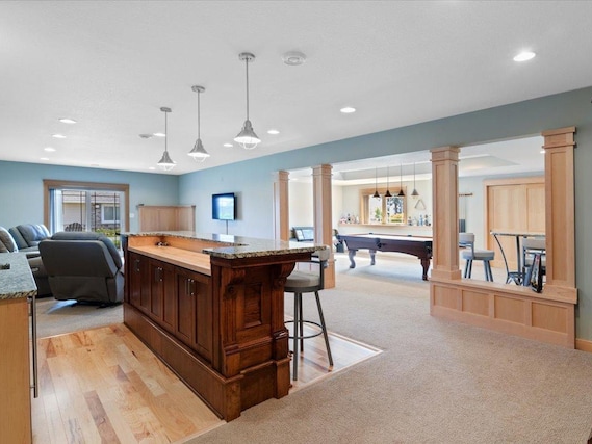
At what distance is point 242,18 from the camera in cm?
209

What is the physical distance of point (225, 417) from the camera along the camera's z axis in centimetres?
215

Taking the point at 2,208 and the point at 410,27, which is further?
the point at 2,208

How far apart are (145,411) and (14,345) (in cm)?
104

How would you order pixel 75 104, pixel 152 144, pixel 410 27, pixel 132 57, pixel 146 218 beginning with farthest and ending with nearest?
pixel 146 218 → pixel 152 144 → pixel 75 104 → pixel 132 57 → pixel 410 27

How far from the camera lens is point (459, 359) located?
3.00m

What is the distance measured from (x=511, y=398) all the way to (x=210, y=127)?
4.25 metres

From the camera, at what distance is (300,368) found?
288 centimetres

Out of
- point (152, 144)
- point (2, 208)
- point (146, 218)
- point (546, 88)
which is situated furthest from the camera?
point (146, 218)

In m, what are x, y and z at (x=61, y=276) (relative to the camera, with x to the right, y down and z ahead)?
(-3.00, 0.69, 4.62)

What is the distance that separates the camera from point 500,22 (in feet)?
6.87

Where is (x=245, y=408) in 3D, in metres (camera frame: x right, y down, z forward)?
(-0.32, 1.19, 2.27)

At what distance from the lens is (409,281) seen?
6.53m

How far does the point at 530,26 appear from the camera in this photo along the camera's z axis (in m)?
2.13

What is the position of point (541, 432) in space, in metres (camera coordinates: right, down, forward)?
(1.41, 1.21, 1.99)

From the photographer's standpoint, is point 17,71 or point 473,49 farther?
point 17,71

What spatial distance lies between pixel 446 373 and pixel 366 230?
26.7 feet

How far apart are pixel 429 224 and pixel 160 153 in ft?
22.5

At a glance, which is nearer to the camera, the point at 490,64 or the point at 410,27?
the point at 410,27

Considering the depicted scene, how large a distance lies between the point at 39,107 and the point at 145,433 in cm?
357

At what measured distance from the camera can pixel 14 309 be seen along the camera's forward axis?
4.95ft

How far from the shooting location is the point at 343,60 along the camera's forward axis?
267 centimetres

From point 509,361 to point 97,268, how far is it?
4.62 meters
